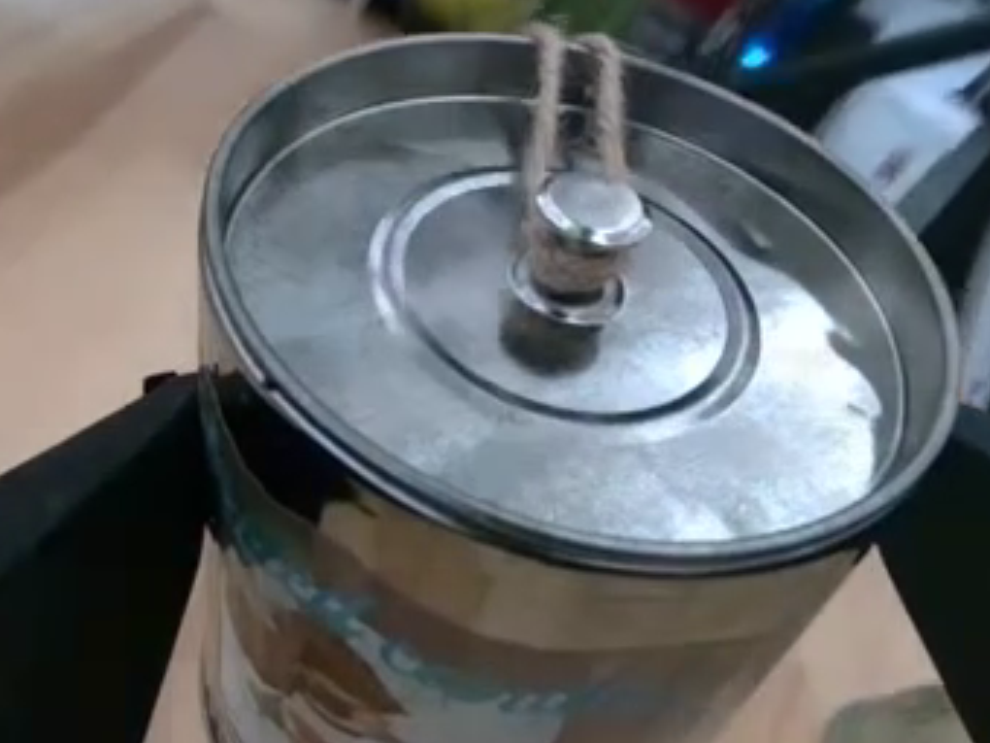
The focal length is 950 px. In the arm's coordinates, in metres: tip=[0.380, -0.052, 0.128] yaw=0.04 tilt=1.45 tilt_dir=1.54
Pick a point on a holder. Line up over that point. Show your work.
Holder: at (583, 269)
Going straight down, the gripper lands at: (546, 426)
Gap right in the picture ≈ -0.011 m (measured parallel to the ground, though from here the point appears right of the landing spot)
Gap up in the picture ≈ -0.012 m (measured parallel to the ground, though from here the point appears above the landing spot)
Picture right, in the arm's axes = (cos(yaw), sin(yaw)) = (cos(0.04), sin(0.04)) = (0.999, 0.040)
Picture up, in the arm's axes = (-sin(yaw), cos(yaw)) = (-0.040, 0.999)
Move = gap right × picture right + gap up × picture up = -0.011 × (0.999, 0.040) + (-0.012) × (-0.040, 0.999) = (-0.011, -0.012) m
Goal = tip + move = (0.380, -0.052) + (-0.011, -0.012) = (0.369, -0.064) m
Distance to move = √((-0.011)² + (-0.012)²) = 0.016 m
Lined up before moving (within 0.02 m)? 0.016 < 0.02, so yes
